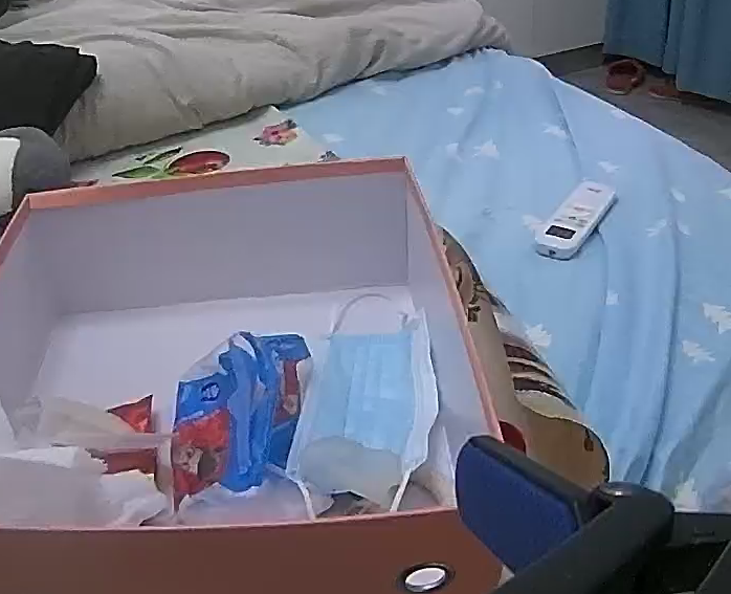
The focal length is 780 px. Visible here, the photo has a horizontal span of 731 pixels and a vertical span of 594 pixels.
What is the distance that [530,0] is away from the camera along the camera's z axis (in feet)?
7.29

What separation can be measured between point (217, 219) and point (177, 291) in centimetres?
7.7

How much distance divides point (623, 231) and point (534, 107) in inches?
11.23

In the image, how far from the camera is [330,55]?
3.211 feet

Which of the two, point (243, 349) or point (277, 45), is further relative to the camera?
point (277, 45)

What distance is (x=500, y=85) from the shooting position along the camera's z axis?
0.99 meters

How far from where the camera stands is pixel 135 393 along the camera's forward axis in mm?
548

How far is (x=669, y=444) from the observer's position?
48.5 cm

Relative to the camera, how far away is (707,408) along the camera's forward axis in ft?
1.68

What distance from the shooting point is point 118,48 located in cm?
87.2

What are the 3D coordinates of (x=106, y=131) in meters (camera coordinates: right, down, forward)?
(-0.294, -0.191, 0.843)

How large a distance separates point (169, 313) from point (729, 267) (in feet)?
1.63

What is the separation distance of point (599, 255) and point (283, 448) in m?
0.36

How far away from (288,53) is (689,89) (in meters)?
1.71

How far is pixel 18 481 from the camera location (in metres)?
0.37

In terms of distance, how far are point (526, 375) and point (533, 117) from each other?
1.841 feet

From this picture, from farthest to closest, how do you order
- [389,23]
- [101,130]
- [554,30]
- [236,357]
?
[554,30]
[389,23]
[101,130]
[236,357]

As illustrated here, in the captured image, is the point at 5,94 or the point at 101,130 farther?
the point at 101,130

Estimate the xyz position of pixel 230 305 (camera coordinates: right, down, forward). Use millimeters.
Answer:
(-110, 7, 630)

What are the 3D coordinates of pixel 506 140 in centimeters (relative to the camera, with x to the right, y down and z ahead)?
(16.3, -17.3, 86.1)

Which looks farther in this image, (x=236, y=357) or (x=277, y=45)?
(x=277, y=45)

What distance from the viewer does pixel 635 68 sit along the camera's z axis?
8.055 feet

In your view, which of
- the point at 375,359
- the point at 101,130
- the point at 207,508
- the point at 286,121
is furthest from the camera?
the point at 286,121
